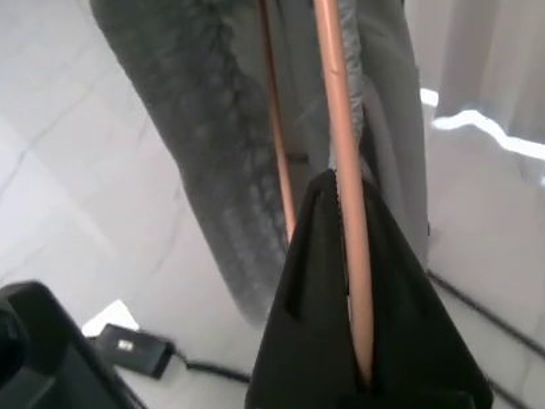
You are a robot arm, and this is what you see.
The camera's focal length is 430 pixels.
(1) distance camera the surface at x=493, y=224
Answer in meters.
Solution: 1.20 meters
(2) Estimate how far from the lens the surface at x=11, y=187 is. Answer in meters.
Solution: 1.63 meters
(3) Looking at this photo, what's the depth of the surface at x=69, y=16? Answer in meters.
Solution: 2.33 meters
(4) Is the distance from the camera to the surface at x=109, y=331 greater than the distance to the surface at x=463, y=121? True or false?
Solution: false
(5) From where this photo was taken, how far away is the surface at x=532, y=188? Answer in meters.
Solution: 1.23 meters
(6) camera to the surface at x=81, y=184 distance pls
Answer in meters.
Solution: 1.57 meters
